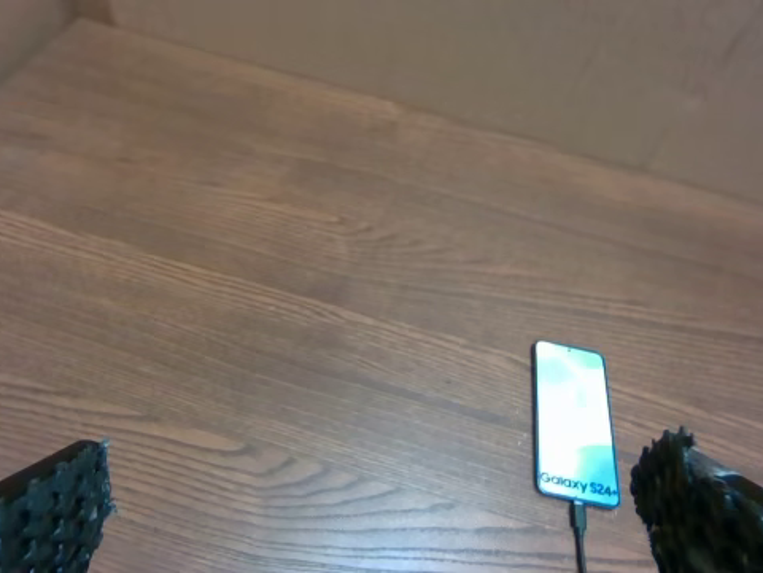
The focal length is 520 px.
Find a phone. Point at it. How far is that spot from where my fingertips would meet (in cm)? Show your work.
Where the fingertips would meet: pixel (354, 470), depth ≈ 9.5 cm
Phone: pixel (574, 443), depth ≈ 48.1 cm
Forward = object depth − fingertip depth = 48.1 − 9.5 = 38.6 cm
Right of the fingertips ≈ 20.2 cm
Down from the fingertips ≈ 11.2 cm
Distance = √(forward² + right² + down²) = √(38.6² + 20.2² + 11.2²) = 45.0 cm
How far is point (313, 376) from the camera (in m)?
0.486
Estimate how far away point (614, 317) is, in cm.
58.3
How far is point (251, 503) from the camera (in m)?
0.416
